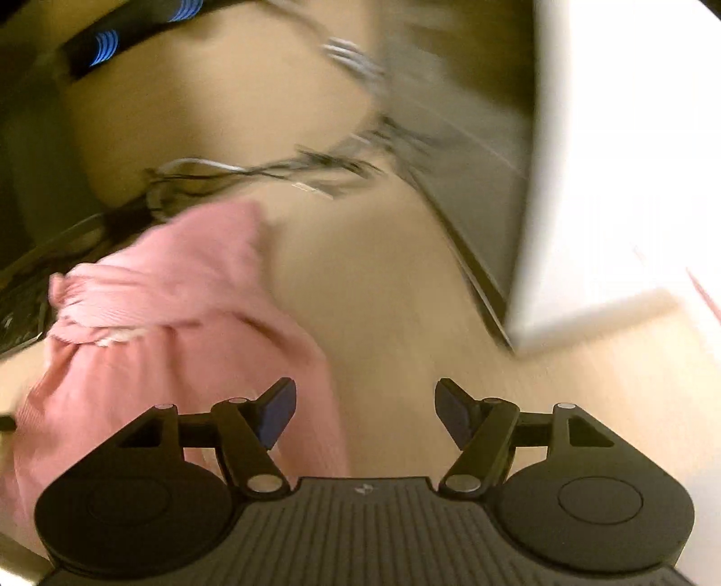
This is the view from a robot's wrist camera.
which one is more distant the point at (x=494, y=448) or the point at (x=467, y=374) The point at (x=467, y=374)
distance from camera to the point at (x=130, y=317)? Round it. ~24 cm
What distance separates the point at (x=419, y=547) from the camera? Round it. ~4 cm
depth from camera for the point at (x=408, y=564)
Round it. ~4 cm
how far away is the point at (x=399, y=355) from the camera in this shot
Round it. ~23 cm
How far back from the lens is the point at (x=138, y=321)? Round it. ~24 cm
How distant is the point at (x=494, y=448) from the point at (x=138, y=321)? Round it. ~29 cm
